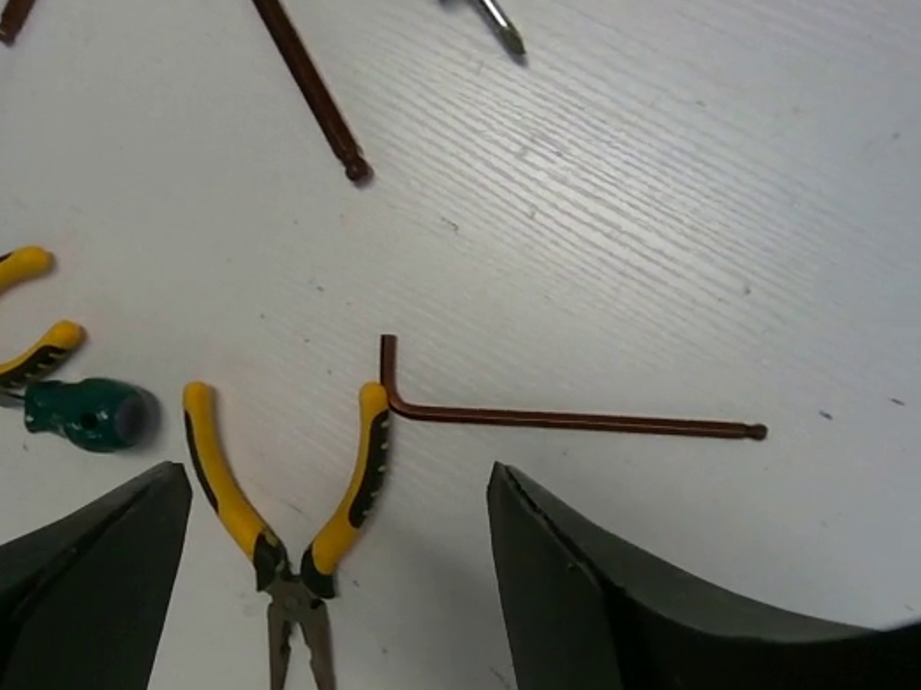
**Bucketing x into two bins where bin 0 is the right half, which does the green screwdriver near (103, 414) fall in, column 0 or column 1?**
Column 1

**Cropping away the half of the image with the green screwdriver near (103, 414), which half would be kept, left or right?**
Right

